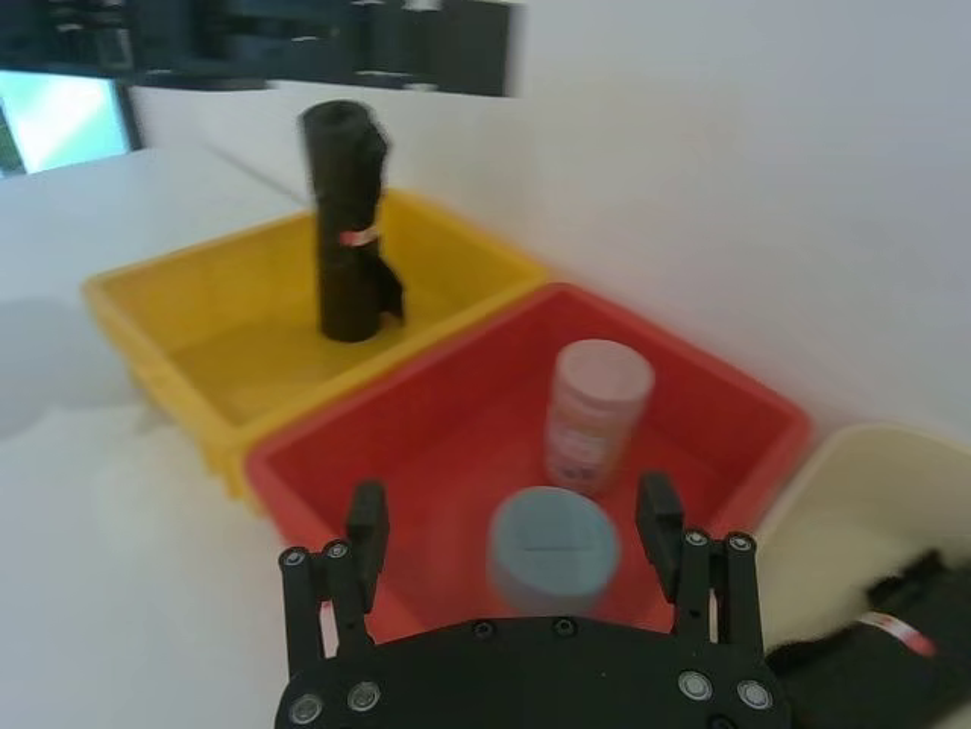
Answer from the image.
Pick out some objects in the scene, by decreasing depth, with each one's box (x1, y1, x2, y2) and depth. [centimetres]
yellow bin: [85, 191, 546, 497]; 42.3 cm
red bin: [247, 284, 810, 641]; 37.9 cm
black rolled umbrella: [300, 100, 404, 342]; 33.5 cm
beige bin: [759, 425, 971, 647]; 33.2 cm
white pink bottle: [546, 340, 654, 495]; 30.4 cm
gray round container: [490, 488, 621, 615]; 22.7 cm

